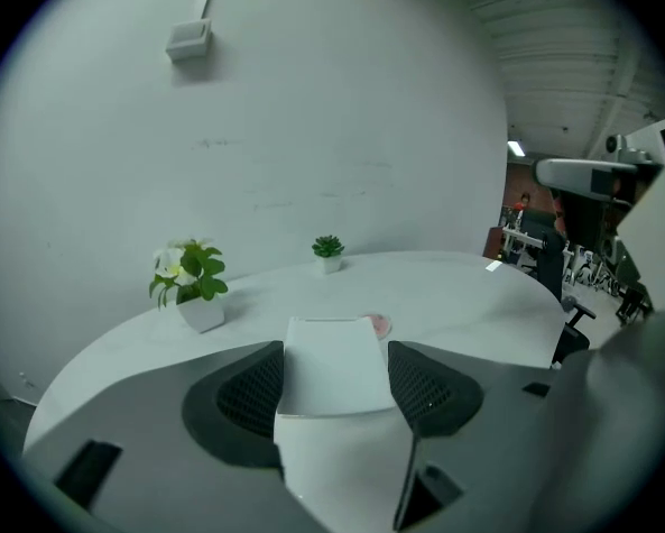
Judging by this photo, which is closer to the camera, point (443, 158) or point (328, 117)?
point (328, 117)

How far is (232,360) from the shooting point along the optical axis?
62 mm

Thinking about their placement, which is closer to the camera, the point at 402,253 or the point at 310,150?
the point at 310,150

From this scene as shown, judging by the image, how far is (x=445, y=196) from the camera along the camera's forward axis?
2.110 feet

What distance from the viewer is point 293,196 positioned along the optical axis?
1.270ft

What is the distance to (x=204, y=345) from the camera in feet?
0.712

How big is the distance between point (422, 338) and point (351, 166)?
17.09 inches

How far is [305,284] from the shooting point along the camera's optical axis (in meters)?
0.369

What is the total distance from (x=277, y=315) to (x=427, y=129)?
76.4 centimetres

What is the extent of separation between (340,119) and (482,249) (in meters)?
1.452

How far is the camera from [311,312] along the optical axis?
0.954 ft

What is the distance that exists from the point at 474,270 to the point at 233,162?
670mm

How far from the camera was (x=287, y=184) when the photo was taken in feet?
1.214

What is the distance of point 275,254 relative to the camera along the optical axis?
1.388ft

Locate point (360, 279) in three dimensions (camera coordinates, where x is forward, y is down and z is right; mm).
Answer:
(381, 31, 64)

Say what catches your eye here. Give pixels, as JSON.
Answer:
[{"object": "box", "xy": [333, 368]}]

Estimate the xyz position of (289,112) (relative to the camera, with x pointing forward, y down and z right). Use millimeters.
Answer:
(298, -351, -99)
